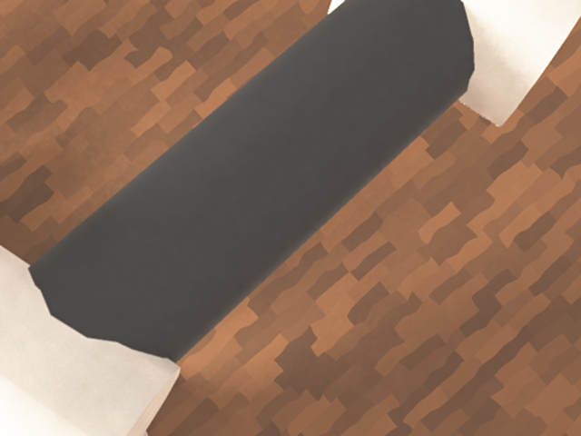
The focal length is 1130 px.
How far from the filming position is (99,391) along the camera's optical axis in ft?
1.604

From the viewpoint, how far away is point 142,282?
0.518 metres

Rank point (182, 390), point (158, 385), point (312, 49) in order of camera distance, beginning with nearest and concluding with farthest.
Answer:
point (158, 385) < point (312, 49) < point (182, 390)

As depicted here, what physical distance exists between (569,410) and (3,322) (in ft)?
1.689

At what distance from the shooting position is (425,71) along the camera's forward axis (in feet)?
1.918

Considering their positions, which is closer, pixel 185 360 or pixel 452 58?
pixel 452 58

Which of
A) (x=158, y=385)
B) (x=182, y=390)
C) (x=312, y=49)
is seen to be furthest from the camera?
(x=182, y=390)

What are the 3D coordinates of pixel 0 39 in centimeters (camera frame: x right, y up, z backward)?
(-23.0, 14.1, -89.4)

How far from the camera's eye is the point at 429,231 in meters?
0.881

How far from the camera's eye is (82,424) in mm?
480

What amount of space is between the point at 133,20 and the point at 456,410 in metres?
0.396

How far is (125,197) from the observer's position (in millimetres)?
544

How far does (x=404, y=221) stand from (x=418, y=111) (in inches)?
11.75

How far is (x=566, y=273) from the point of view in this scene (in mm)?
879

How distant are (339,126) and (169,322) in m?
0.129

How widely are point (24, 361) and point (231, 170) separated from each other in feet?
0.438

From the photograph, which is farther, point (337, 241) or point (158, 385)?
point (337, 241)

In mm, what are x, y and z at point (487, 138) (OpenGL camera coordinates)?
(156, 63, -891)

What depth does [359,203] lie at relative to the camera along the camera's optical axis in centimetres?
88.3

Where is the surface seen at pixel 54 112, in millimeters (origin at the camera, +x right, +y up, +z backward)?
(-185, 83, -888)

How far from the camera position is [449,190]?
0.886 meters

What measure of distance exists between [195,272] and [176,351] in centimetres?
4.1

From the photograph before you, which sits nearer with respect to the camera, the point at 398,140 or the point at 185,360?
the point at 398,140
